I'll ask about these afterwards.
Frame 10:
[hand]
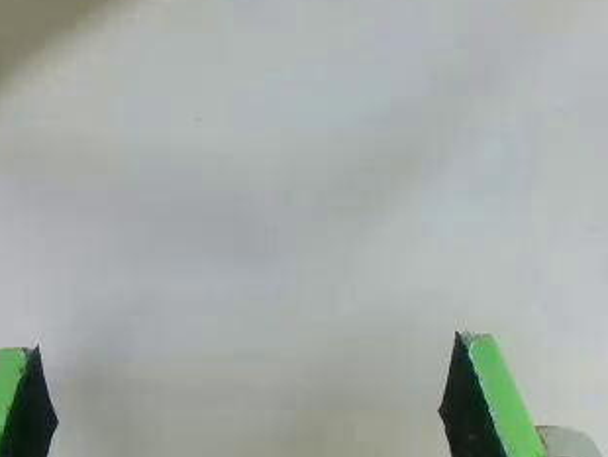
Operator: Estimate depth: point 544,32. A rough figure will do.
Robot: From the viewpoint of this photo, point 544,32 is 24 centimetres away.
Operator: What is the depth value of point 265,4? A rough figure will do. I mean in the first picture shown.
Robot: The camera is separated from point 265,4 by 23 centimetres.
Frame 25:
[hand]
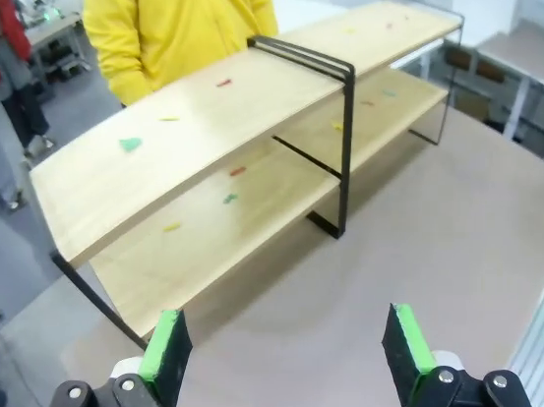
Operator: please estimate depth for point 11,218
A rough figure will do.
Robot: In this image, the depth of point 11,218 is roughly 208 centimetres.
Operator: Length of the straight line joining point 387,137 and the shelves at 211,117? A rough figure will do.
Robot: As the crow flies, point 387,137 to the shelves at 211,117 is 41 centimetres.
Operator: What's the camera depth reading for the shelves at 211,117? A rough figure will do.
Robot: The picture puts the shelves at 211,117 at a depth of 42 centimetres.
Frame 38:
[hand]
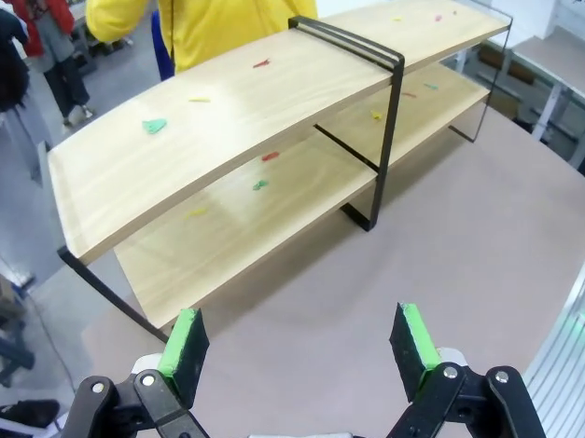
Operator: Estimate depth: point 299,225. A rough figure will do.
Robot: Judging by eye, point 299,225 is 48 centimetres from the camera.
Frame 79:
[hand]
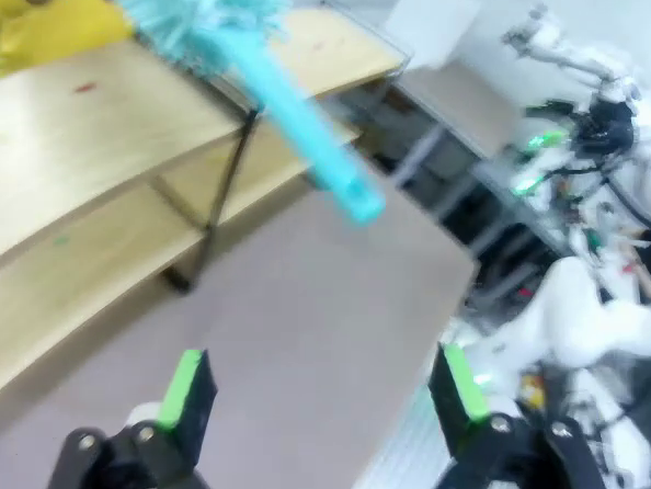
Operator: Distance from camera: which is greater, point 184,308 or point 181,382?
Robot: Of point 184,308 and point 181,382, the one with the larger depth is point 184,308.
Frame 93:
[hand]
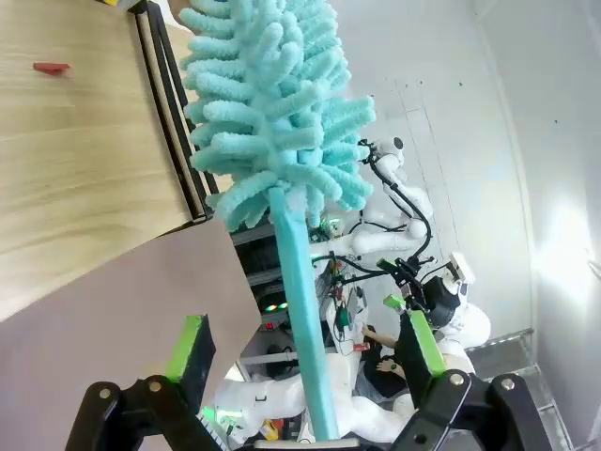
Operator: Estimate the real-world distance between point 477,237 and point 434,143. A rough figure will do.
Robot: From point 477,237 to point 434,143 it is 80 centimetres.
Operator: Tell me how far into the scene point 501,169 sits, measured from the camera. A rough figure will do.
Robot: Point 501,169 sits 223 centimetres from the camera.
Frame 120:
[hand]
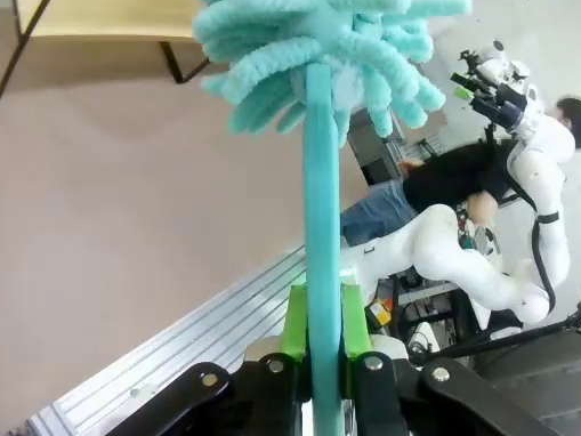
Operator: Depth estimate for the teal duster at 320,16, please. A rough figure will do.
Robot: From where the picture was taken, the teal duster at 320,16 is about 11 centimetres away.
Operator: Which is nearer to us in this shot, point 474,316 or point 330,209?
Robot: Of point 474,316 and point 330,209, the lower depth value goes to point 330,209.
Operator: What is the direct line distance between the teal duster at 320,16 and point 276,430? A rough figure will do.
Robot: Between the teal duster at 320,16 and point 276,430, the distance is 11 centimetres.
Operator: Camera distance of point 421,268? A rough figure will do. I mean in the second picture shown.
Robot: Seen from the camera, point 421,268 lies at a depth of 65 centimetres.
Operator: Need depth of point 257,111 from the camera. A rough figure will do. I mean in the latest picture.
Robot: The distance between the lens and point 257,111 is 13 centimetres.
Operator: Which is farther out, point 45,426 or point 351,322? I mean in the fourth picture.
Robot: Ranking point 45,426 and point 351,322 by depth, the farther comes out as point 351,322.
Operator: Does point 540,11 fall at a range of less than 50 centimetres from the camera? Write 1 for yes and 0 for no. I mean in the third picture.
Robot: 0
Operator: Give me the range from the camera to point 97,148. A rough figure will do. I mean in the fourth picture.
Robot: The distance between the lens and point 97,148 is 29 centimetres.
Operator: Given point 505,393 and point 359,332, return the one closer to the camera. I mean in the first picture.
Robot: For point 505,393 versus point 359,332, closer to the camera is point 505,393.
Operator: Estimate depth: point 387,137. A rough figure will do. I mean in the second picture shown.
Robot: Measured from the camera, point 387,137 is 69 centimetres away.
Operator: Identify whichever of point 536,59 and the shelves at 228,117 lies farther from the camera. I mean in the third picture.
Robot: Between the shelves at 228,117 and point 536,59, the one that lies farther from the camera is point 536,59.
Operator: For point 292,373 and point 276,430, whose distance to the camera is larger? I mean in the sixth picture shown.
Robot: For point 292,373 versus point 276,430, the deeper object is point 292,373.
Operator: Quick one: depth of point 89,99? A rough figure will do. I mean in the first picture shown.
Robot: In camera coordinates, point 89,99 has a depth of 22 centimetres.
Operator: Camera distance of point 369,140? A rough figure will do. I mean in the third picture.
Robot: Point 369,140 has a depth from the camera of 59 centimetres.
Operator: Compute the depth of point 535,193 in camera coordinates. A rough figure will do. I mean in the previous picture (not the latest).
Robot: Point 535,193 has a depth from the camera of 212 centimetres.
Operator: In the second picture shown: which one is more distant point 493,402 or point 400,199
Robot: Comparing point 400,199 and point 493,402, the more distant object is point 400,199.
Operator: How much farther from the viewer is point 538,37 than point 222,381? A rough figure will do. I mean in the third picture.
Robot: Along the depth axis, point 538,37 lies beyond point 222,381 by 75 centimetres.
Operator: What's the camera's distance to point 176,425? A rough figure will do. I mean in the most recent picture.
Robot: The camera sees point 176,425 at a depth of 8 centimetres.
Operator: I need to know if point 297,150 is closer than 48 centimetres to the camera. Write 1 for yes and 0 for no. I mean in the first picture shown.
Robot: 1
